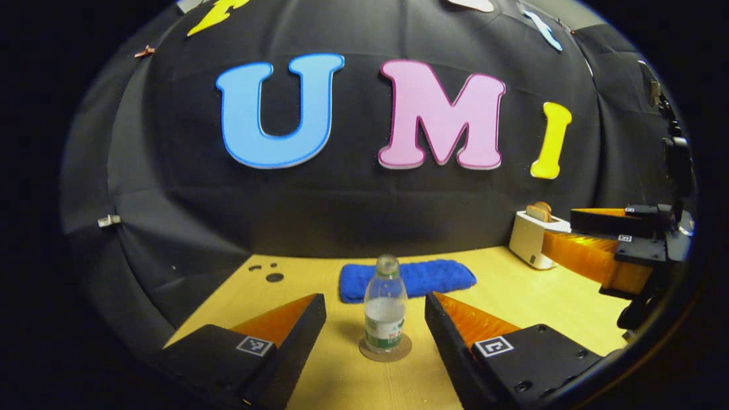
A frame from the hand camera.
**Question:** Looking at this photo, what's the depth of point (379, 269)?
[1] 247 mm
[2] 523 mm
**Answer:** 1

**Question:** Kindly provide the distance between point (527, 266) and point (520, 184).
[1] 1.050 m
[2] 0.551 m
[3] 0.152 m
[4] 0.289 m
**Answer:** 4

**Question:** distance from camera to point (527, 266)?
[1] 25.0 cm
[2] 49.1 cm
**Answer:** 2

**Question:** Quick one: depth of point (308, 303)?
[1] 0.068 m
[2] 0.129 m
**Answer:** 2

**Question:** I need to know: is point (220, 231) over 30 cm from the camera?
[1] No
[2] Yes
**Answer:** 2

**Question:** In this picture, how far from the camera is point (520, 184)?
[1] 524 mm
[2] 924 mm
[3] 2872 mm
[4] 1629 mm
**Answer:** 1

